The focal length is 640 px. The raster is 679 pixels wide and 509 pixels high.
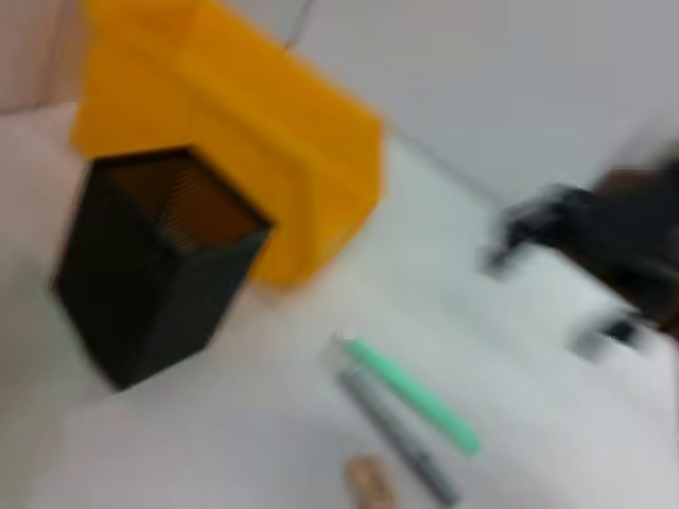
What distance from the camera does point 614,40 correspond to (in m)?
0.716

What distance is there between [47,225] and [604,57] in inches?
23.95

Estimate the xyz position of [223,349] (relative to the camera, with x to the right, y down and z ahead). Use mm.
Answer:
(-71, 60, 421)

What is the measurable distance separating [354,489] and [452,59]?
0.573 m

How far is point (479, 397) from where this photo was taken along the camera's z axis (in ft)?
1.712

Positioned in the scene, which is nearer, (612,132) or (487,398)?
(487,398)

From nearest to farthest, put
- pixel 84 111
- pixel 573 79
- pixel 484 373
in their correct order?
pixel 84 111
pixel 484 373
pixel 573 79

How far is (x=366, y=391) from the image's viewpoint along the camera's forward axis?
1.491 ft

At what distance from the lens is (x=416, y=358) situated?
517 millimetres

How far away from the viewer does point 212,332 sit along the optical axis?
0.399 metres

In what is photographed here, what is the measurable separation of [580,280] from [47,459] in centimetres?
65.7

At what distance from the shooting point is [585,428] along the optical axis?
22.14 inches

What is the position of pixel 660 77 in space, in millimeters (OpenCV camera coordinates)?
(357, -196, 711)

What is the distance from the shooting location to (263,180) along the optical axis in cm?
43.3

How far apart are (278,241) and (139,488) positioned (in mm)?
188

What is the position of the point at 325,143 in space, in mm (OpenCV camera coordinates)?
(-6, -96, 545)

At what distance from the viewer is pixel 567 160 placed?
787 mm

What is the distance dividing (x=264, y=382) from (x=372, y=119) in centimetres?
23.1

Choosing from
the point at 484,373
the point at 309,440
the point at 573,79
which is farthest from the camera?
the point at 573,79

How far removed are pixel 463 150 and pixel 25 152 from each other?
0.540 metres

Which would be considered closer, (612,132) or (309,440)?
(309,440)

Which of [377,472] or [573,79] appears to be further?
[573,79]

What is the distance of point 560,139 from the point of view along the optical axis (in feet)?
2.559
